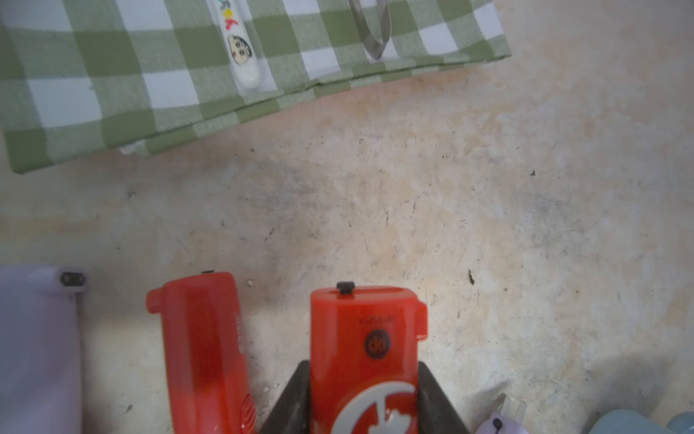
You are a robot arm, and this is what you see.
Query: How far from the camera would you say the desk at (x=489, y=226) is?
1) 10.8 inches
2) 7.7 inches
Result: 2) 7.7 inches
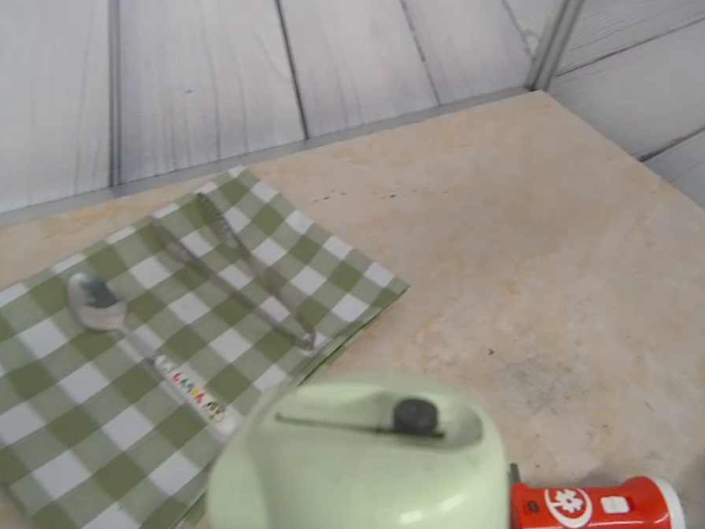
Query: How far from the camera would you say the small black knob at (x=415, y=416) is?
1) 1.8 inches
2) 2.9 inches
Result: 2) 2.9 inches
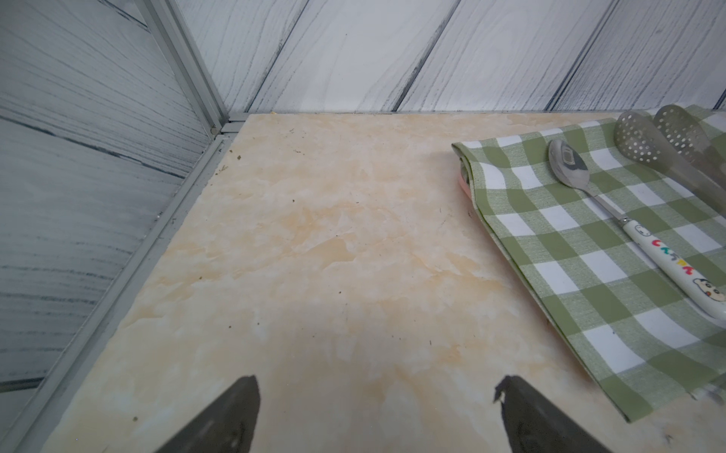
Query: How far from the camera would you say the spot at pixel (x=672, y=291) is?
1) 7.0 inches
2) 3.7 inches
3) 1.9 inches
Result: 1) 7.0 inches
